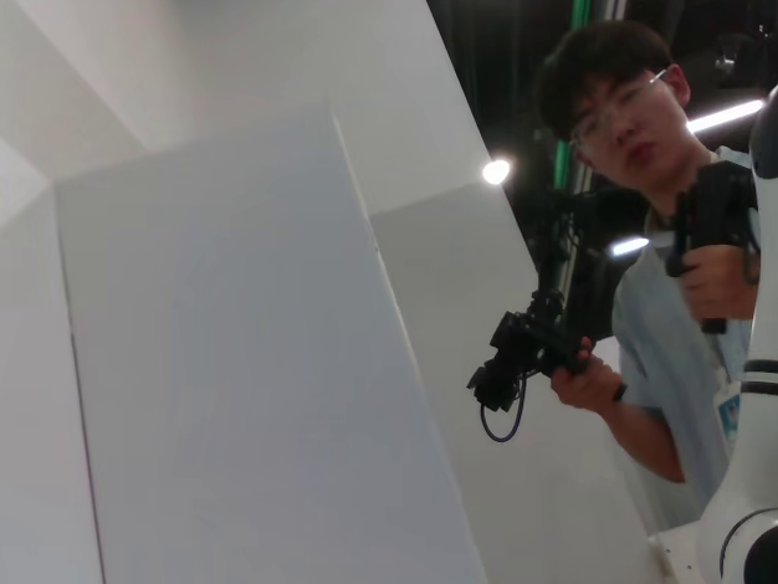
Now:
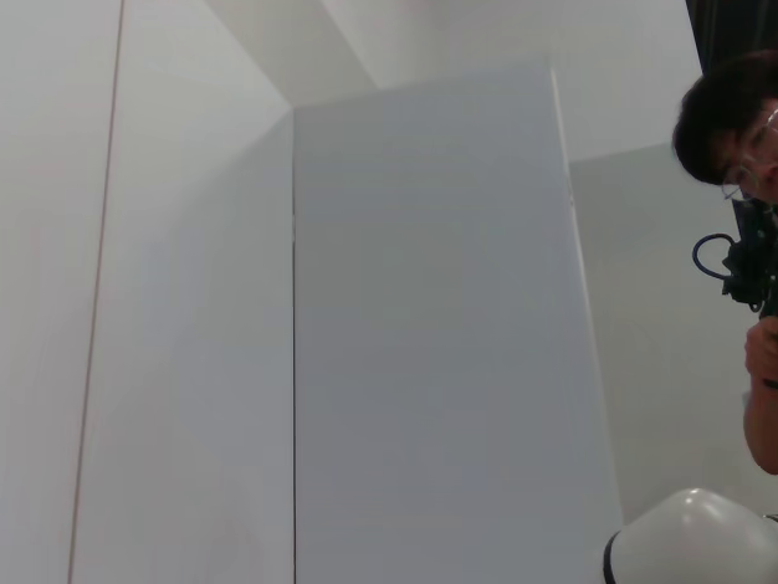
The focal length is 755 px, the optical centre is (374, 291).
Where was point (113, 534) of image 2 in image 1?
out of view
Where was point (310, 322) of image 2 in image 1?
[106, 424]
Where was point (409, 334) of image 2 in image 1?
[226, 416]
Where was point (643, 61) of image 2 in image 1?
[418, 110]
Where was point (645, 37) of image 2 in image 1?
[416, 87]
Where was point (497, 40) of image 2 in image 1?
[276, 102]
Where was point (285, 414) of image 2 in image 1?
[88, 541]
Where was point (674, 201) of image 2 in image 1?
[470, 237]
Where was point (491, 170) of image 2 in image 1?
[288, 223]
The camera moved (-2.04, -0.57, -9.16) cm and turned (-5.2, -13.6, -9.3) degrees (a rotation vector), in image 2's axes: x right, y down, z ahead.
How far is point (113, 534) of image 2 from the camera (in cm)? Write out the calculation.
Match in image 1: out of view, so can't triangulate
Estimated depth ≈ 62.4 cm
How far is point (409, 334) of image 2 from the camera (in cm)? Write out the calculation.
Match in image 1: (226, 416)
Lens distortion: small
With the camera's turn undone = (226, 416) rotated by (5.2, 13.6, 9.3) degrees = (395, 334)
Shift in x = 395 - 409 = -14 px
Pixels from centre = 395 - 374 = 21 px
Depth = (focal length * move right - pixels from centre * move ahead) / shift = (755 * (-2.04) - 21 * (-9.16)) / (-14) = (-1540.2 - (-192.36)) / (-14) = -1347.84 / (-14) = 96.3 cm
